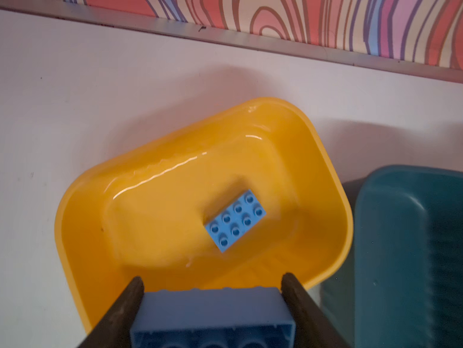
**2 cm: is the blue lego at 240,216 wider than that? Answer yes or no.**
yes

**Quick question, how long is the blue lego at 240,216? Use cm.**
6.2

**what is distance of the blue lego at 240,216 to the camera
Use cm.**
21.7

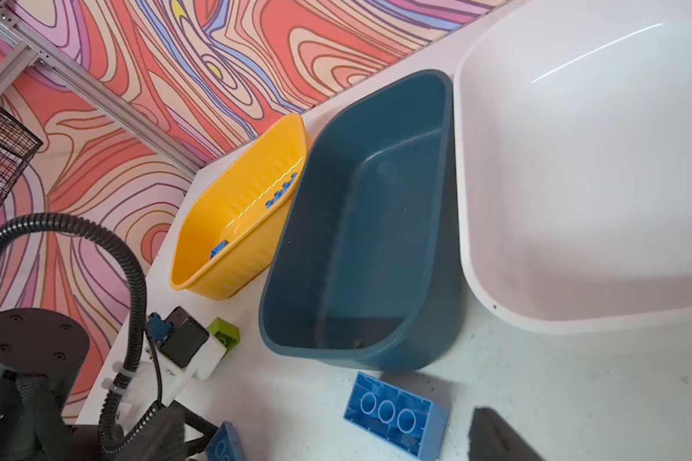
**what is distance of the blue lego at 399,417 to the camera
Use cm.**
24.8

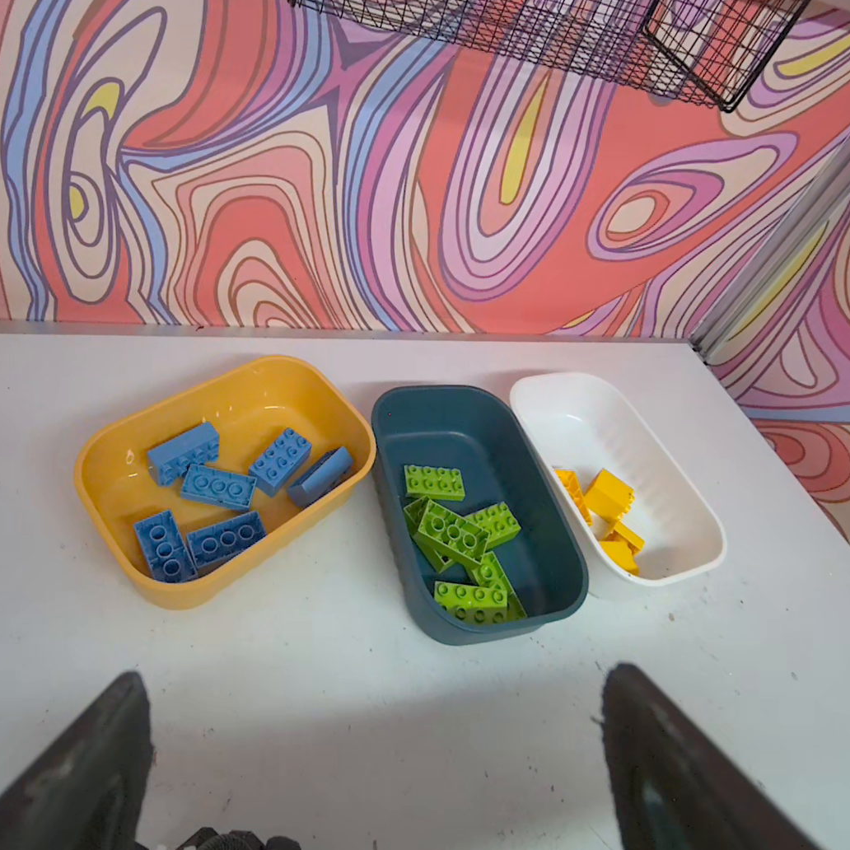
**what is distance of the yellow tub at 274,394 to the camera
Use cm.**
59.6

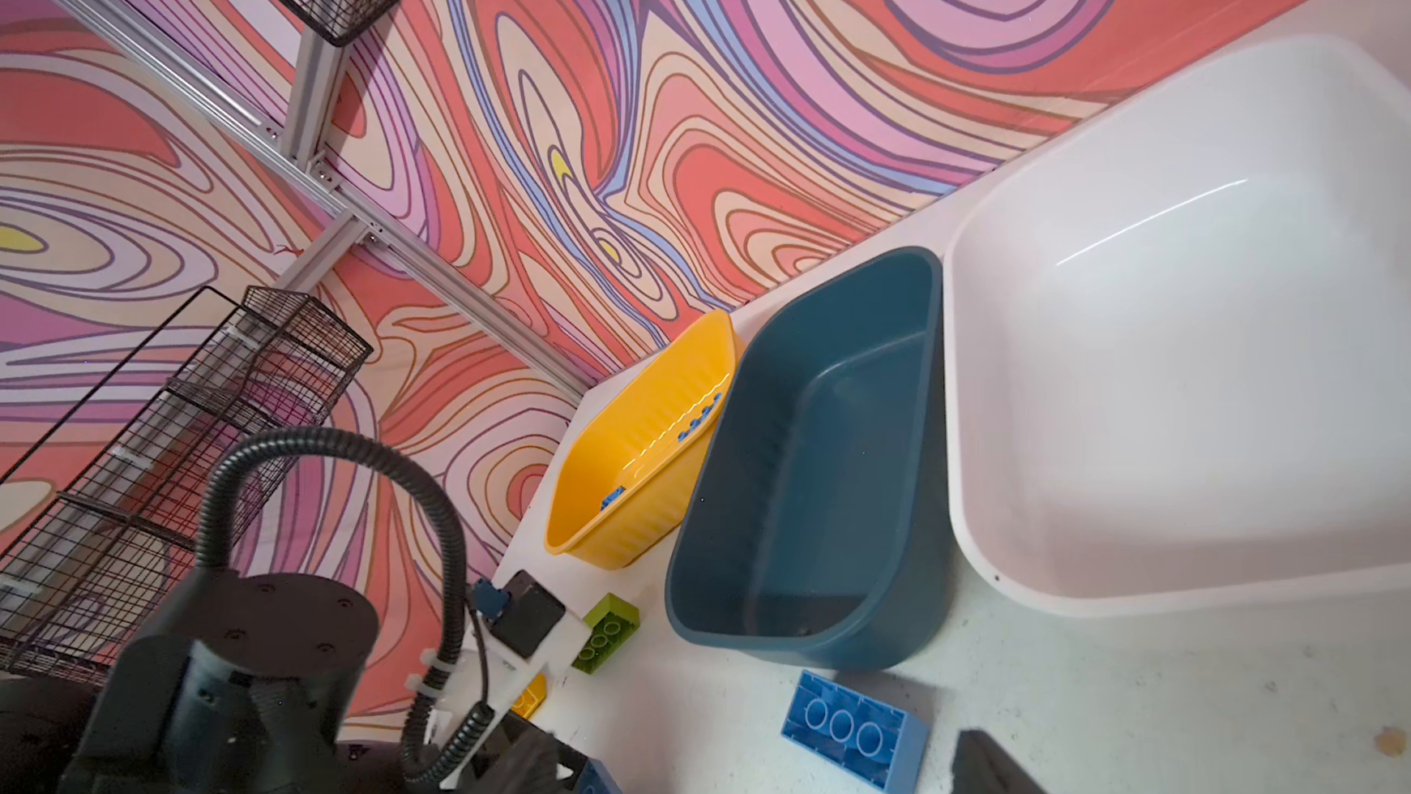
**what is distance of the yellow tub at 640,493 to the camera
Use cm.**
43.6

